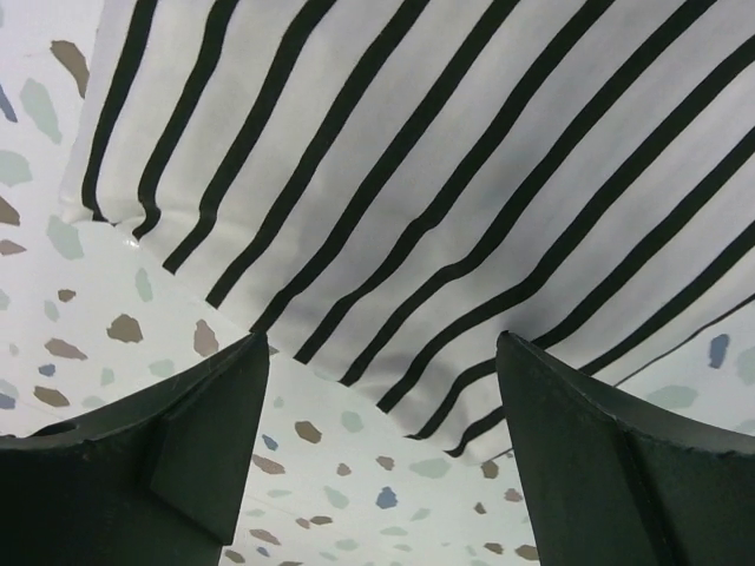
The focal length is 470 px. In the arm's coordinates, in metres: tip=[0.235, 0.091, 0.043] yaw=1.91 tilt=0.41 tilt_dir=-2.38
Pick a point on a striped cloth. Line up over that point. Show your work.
Striped cloth: pixel (392, 183)
Going straight down, the gripper lands at: (392, 314)
Error right in the picture ≈ -0.001 m
Error up in the picture ≈ 0.048 m
Picture right, in the arm's axes = (cos(yaw), sin(yaw)) = (cos(1.91), sin(1.91)) = (-0.333, 0.943)
Picture up, in the arm's axes = (-sin(yaw), cos(yaw)) = (-0.943, -0.333)
Move = error right · picture right + error up · picture up = -0.001 · (-0.333, 0.943) + 0.048 · (-0.943, -0.333) = (-0.045, -0.017) m
Goal = tip + move = (0.235, 0.091) + (-0.045, -0.017) = (0.190, 0.074) m
Length of the move = √((-0.045)² + (-0.017)²) = 0.048 m
Lined up before the move (within 0.02 m)? 0.048 ≥ 0.02, so no
